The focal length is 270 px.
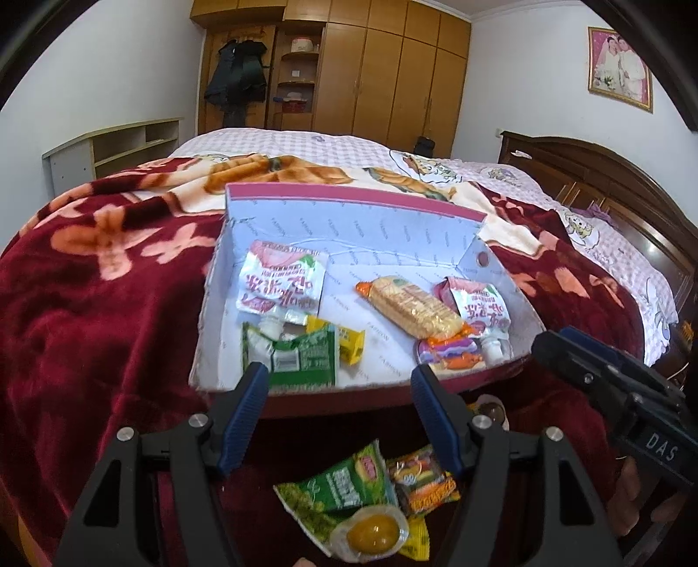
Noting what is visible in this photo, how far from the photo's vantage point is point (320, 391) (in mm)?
133

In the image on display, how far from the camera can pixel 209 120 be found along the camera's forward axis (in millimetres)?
2476

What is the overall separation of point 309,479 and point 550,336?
16.4cm

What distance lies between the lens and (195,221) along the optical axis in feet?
1.038

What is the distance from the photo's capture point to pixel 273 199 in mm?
219

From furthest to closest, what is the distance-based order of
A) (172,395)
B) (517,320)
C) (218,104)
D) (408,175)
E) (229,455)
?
(218,104) > (408,175) > (517,320) > (172,395) > (229,455)

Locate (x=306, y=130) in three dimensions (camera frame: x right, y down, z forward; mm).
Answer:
(-340, -1812, 2470)

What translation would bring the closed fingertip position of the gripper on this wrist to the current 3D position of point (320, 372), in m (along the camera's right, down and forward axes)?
(-0.010, 0.012, 0.031)

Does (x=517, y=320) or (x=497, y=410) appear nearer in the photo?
(x=497, y=410)

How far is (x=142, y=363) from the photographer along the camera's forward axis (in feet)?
0.494

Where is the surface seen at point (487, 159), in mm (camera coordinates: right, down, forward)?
(1425, -1317, 2002)

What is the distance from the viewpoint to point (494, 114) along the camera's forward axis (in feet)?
5.766

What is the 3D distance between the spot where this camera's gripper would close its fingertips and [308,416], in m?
0.062

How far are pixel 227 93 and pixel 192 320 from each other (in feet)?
10.443

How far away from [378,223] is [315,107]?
2.693 meters

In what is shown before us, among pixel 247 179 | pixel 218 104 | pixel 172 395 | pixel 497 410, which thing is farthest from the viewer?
pixel 218 104

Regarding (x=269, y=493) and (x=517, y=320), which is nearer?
(x=269, y=493)

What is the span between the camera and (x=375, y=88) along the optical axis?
6.870ft

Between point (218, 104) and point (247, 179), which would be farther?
point (218, 104)

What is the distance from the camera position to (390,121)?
2.344 meters

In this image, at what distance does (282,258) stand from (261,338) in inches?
3.30

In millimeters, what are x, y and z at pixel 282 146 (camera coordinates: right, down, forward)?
(-185, -515, 789)

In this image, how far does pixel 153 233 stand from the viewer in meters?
0.290

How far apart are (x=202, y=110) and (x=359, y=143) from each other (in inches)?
111.77

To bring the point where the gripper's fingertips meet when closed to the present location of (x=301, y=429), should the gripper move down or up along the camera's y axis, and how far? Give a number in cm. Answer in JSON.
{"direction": "down", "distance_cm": 5.3}

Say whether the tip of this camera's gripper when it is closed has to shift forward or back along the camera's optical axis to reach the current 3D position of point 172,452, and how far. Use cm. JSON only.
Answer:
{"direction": "back", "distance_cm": 7.5}
